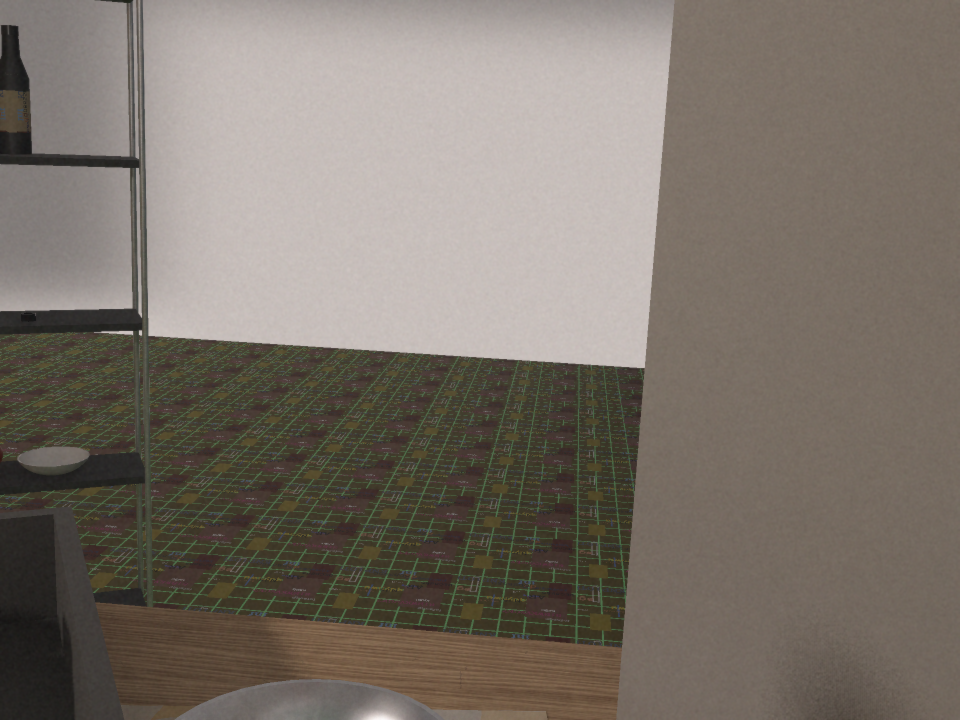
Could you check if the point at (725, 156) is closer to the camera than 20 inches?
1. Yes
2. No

1

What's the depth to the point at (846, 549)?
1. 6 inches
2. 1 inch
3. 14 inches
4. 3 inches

3

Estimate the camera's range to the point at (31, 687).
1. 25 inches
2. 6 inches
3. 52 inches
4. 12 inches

1

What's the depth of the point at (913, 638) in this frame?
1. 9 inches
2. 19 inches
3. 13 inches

3

